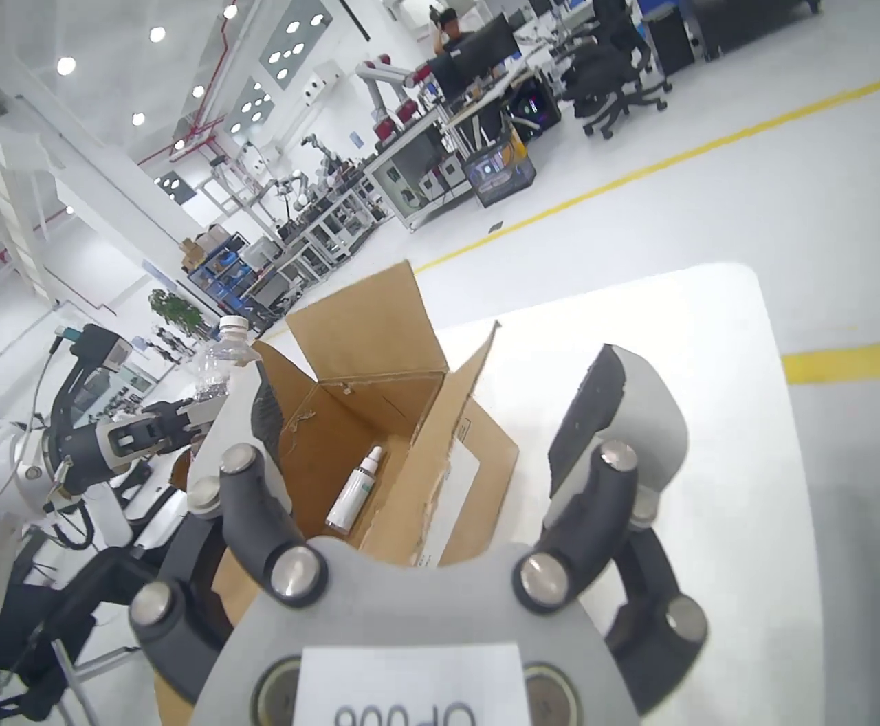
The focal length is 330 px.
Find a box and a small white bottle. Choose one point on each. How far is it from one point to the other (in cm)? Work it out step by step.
Box: at (372, 359), depth ≈ 42.5 cm
Small white bottle: at (352, 489), depth ≈ 52.0 cm
Gap across the image ≈ 21.4 cm
Depth gap = 52.0 − 42.5 = 9.5 cm
Distance = √(gap across the image² + depth gap²) = √(21.4² + 9.5²) = 23.4 cm
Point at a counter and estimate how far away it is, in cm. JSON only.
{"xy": [652, 331], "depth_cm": 41.4}
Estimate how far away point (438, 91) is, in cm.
324.5
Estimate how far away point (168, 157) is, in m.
6.604
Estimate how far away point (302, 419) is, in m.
0.531
